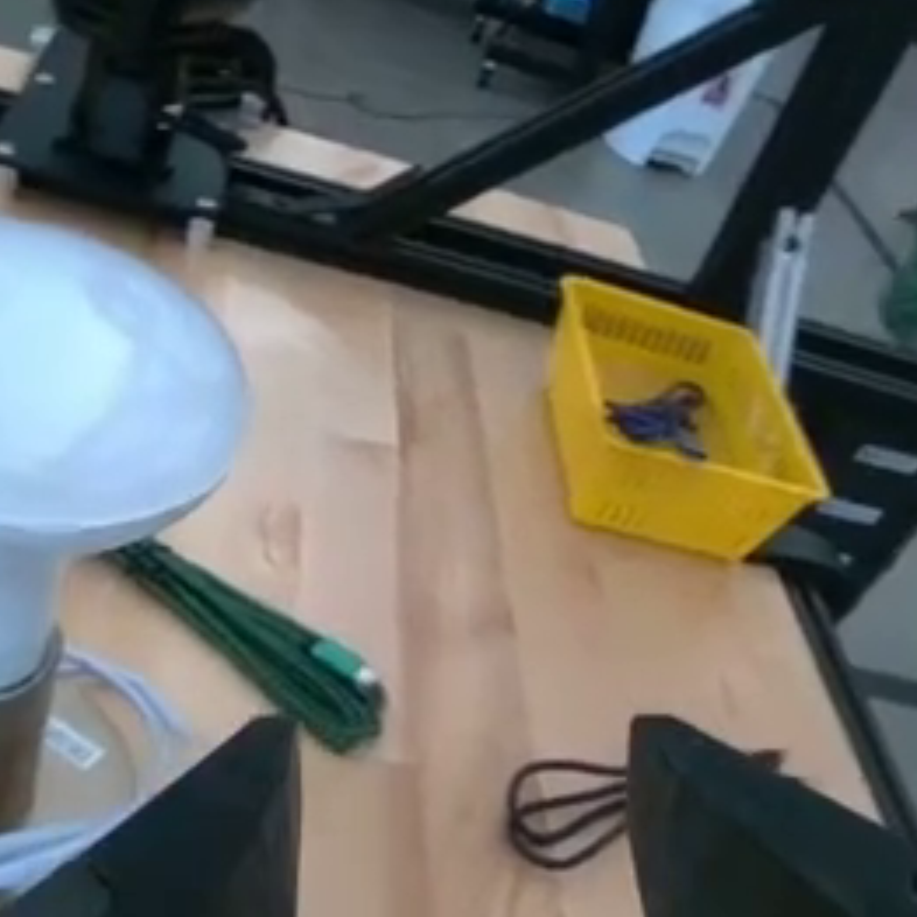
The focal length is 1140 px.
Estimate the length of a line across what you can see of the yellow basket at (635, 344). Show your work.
Physical span ≈ 12.7 cm
Edge pixels: (552, 393), (814, 459)
Span in pixels = √((814 - 552)² + (459 - 393)²) = 270 px
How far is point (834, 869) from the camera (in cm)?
7.3
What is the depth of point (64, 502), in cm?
20.3
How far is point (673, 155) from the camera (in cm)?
361.2
